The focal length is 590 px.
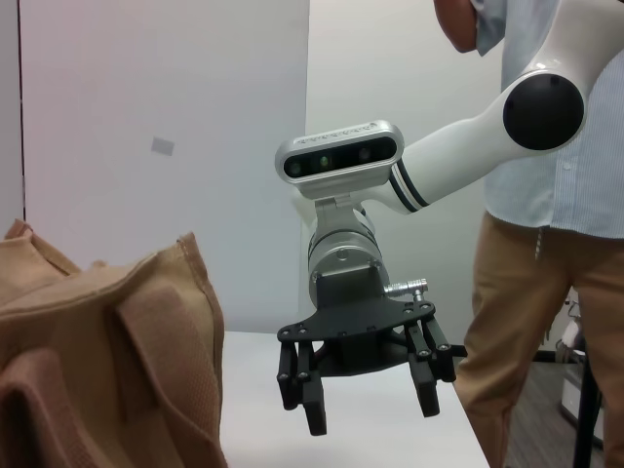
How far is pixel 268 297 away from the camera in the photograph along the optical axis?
34.12 inches

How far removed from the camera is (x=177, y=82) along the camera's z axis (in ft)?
2.711

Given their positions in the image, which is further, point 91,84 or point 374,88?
point 374,88

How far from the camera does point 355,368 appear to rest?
1.319ft

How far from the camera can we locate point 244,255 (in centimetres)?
85.9

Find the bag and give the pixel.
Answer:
(107, 360)

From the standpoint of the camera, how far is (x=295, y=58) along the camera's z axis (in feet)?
2.683

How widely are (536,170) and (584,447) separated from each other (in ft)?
2.541

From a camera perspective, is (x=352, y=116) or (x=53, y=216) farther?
(x=352, y=116)

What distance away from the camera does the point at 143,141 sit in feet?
2.756

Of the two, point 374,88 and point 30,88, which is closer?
point 30,88

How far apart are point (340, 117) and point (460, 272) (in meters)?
0.659

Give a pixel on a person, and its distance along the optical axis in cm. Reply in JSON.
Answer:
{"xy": [547, 272], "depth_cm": 95.8}

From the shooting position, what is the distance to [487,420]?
1051 mm

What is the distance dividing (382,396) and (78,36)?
0.623 m

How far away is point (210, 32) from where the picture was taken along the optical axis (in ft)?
2.674

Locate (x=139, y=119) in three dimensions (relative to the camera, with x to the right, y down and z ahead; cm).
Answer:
(-23.2, -16.4, 83.6)

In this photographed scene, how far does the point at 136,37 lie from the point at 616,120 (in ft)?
2.166

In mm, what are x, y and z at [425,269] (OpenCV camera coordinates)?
(394, 108, 1949)
